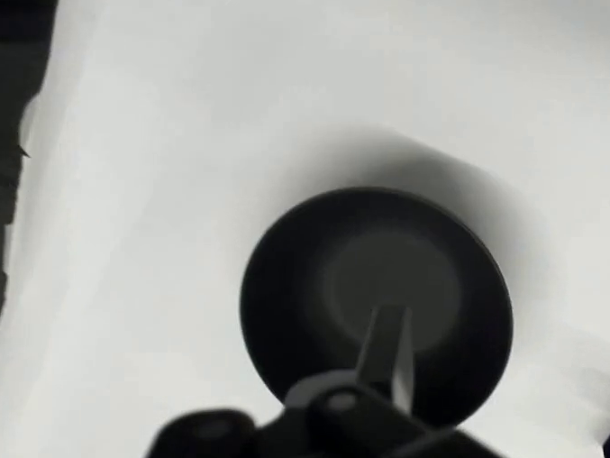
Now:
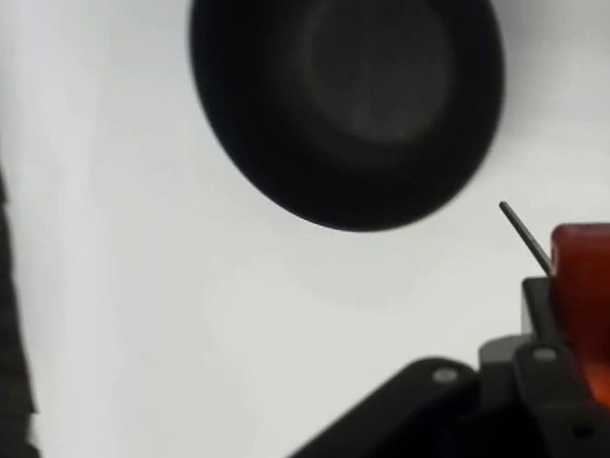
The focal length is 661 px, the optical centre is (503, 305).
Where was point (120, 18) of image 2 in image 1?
[167, 154]
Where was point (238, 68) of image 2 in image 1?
[278, 258]
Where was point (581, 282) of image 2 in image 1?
moved
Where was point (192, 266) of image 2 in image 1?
[166, 383]
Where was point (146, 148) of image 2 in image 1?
[155, 270]
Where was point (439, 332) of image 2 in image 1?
out of view
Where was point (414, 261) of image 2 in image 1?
hidden
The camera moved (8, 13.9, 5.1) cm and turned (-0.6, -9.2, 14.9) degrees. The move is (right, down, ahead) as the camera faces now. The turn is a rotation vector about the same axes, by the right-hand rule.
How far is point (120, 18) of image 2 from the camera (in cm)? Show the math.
Match in image 1: (167, 154)
Lens distortion: small
Corrected for the turn = (167, 154) rotated by (0.6, 9.2, -14.9) degrees = (264, 230)
Parallax in y = 230 - 18 = 212 px
Pixels from centre = 230 - 305 = -75 px
Depth = (focal length * move down - pixels from centre * move ahead) / parallax = (661 * 13.9 - (-75) * 5.1) / 212 = (9187.9 - (-382.5)) / 212 = 9570.4 / 212 = 45.1 cm
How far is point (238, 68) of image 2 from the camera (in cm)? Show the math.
Match in image 1: (278, 258)
Lens distortion: small
Corrected for the turn = (278, 258) rotated by (0.6, 9.2, -14.9) degrees = (385, 297)
Parallax in y = 297 - 68 = 229 px
Pixels from centre = 297 - 305 = -8 px
Depth = (focal length * move down - pixels from centre * move ahead) / parallax = (661 * 13.9 - (-8) * 5.1) / 229 = (9187.9 - (-40.8)) / 229 = 9228.7 / 229 = 40.3 cm
